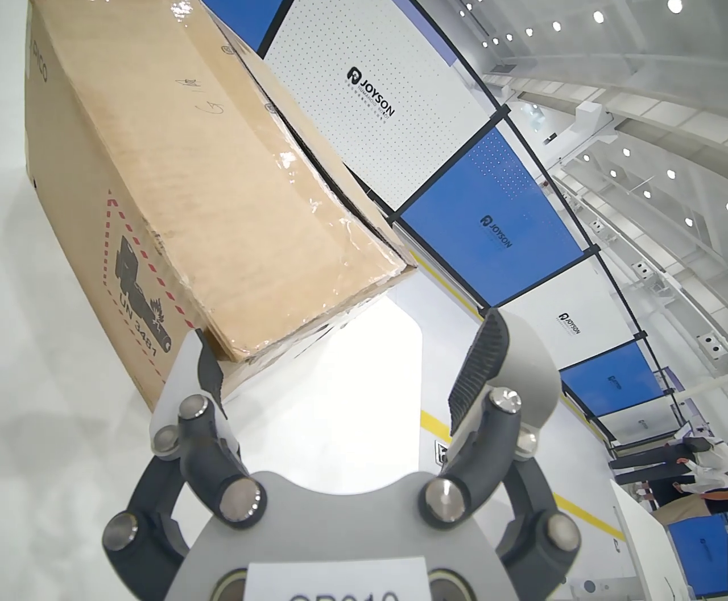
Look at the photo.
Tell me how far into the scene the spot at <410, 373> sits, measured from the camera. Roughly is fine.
0.5 m
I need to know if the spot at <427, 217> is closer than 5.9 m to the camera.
yes
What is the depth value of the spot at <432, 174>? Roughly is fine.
2.2 m
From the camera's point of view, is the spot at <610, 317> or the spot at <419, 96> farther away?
the spot at <610, 317>
